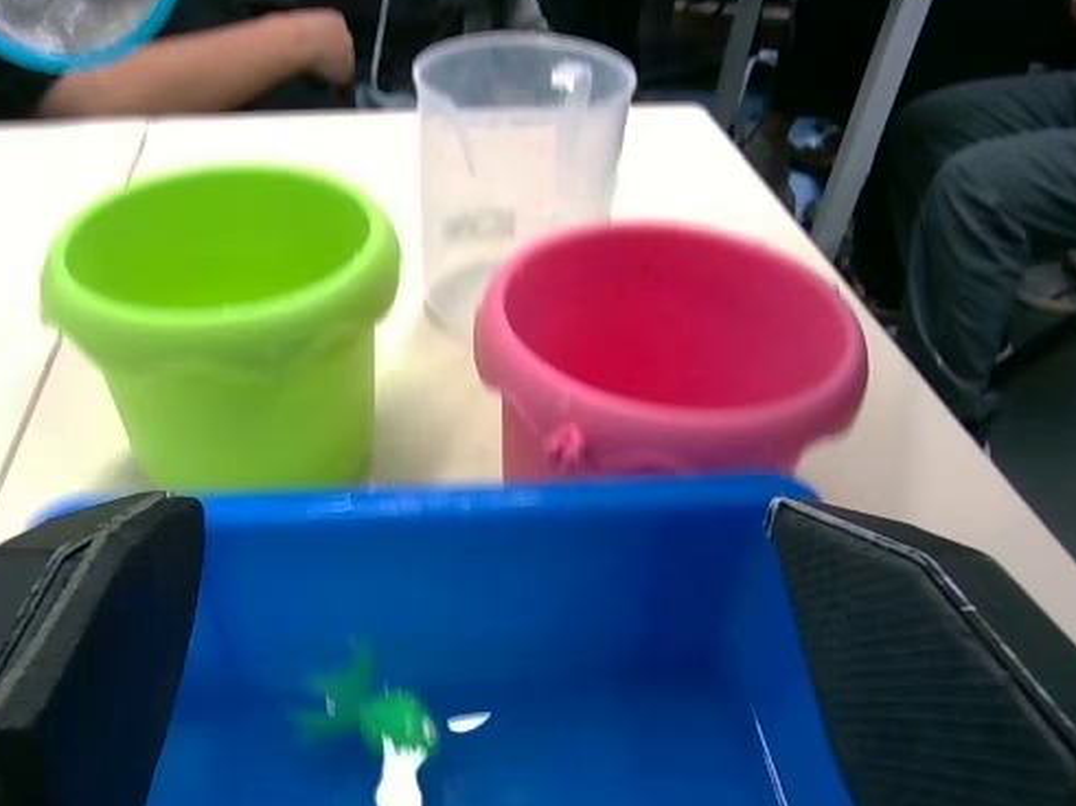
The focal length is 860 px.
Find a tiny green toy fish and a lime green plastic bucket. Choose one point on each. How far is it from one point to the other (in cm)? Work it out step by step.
Tiny green toy fish: pixel (384, 715), depth ≈ 22.3 cm
Lime green plastic bucket: pixel (277, 309), depth ≈ 23.8 cm
Offset in the image plane ≈ 11.3 cm
Depth offset = 23.8 − 22.3 = 1.5 cm
Total distance = √(offset in the image plane² + depth offset²) = √(11.3² + 1.5²) = 11.4 cm
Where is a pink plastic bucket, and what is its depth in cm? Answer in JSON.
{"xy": [647, 349], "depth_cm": 30.3}
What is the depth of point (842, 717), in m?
0.083
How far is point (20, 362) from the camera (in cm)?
37.8
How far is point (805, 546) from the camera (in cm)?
9.0
